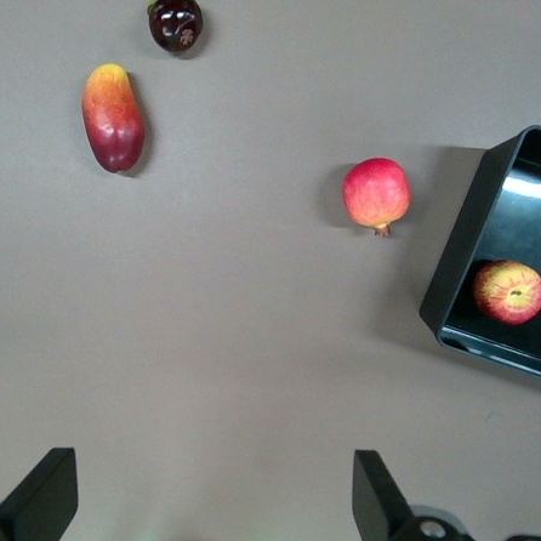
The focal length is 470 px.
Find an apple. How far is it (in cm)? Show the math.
Location: (510, 292)
Edge pixels: (499, 320), (518, 263)
Size in pixels = sqrt((518 - 499)^2 + (320 - 263)^2) = 60 px
True size: about 6.8 cm
Distance = focal length * true size / size in pixels = 470 * 6.8 / 60 = 53.3 cm
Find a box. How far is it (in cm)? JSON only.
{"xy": [463, 248], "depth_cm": 52.5}
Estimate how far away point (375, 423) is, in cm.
63.7
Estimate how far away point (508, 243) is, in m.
0.582
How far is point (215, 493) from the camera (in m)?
0.673
